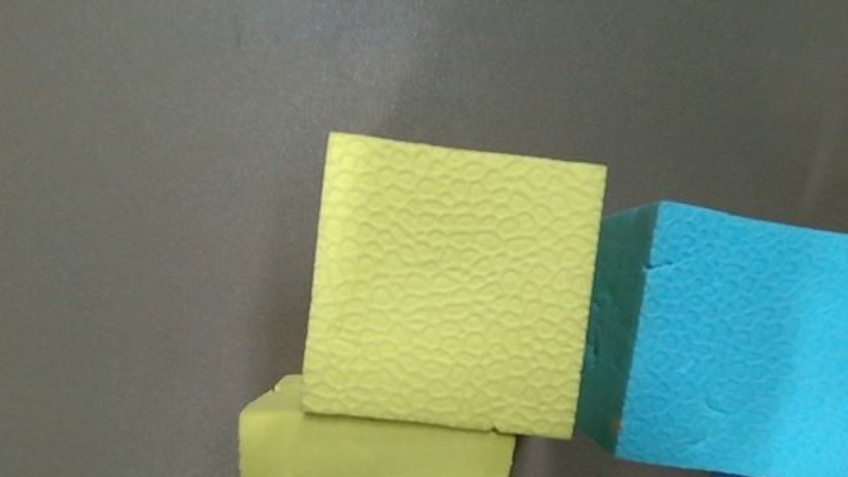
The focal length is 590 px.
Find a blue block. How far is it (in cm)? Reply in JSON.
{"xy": [737, 330], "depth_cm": 12.4}
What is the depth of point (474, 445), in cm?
12.4
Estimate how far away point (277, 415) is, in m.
0.123
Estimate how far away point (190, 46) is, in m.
0.180
